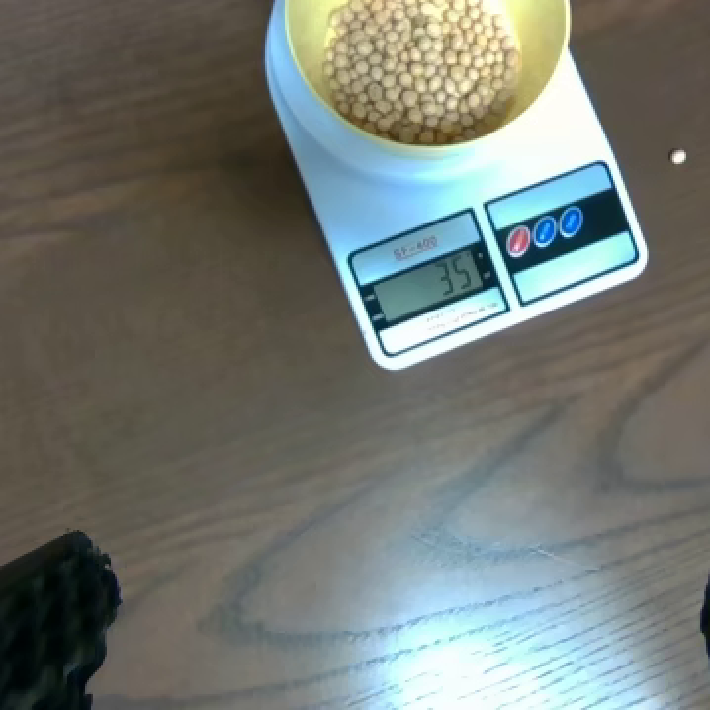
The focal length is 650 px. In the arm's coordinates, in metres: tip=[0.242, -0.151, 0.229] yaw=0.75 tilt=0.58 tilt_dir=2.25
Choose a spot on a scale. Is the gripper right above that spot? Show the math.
Scale: pixel (479, 236)
Going straight down, the gripper lands at: (391, 475)
Error right in the picture: about 0.042 m
Error up in the picture: about 0.120 m
Picture right, in the arm's axes = (cos(yaw), sin(yaw)) = (cos(0.75), sin(0.75)) = (0.732, 0.682)
Picture up, in the arm's axes = (-sin(yaw), cos(yaw)) = (-0.682, 0.732)
Move = error right * picture right + error up * picture up = 0.042 * (0.732, 0.682) + 0.120 * (-0.682, 0.732) = (-0.051, 0.116) m
Target = tip + move = (0.242, -0.151) + (-0.051, 0.116) = (0.191, -0.035) m
Length of the move = sqrt((-0.051)^2 + 0.116^2) = 0.127 m
Lined up (within 0.02 m)? 0.127 >= 0.02, so no
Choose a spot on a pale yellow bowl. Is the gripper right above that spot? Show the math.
Pale yellow bowl: pixel (550, 34)
Going straight down, the gripper lands at: (391, 475)
Error right in the picture: about 0.065 m
Error up in the picture: about 0.195 m
Picture right, in the arm's axes = (cos(yaw), sin(yaw)) = (cos(0.75), sin(0.75)) = (0.732, 0.682)
Picture up, in the arm's axes = (-sin(yaw), cos(yaw)) = (-0.682, 0.732)
Move = error right * picture right + error up * picture up = 0.065 * (0.732, 0.682) + 0.195 * (-0.682, 0.732) = (-0.085, 0.187) m
Target = tip + move = (0.242, -0.151) + (-0.085, 0.187) = (0.157, 0.036) m
Length of the move = sqrt((-0.085)^2 + 0.187^2) = 0.205 m
Lined up (within 0.02 m)? 0.205 >= 0.02, so no
